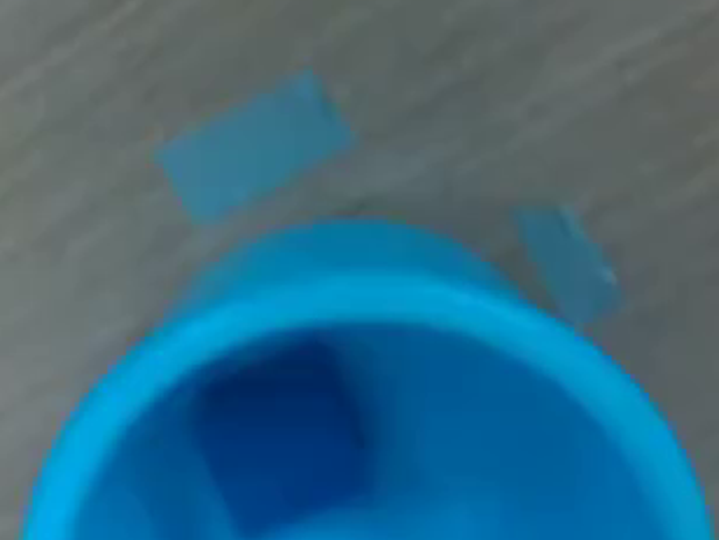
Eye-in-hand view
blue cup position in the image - (x=367, y=529)
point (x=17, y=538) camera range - 28 centimeters
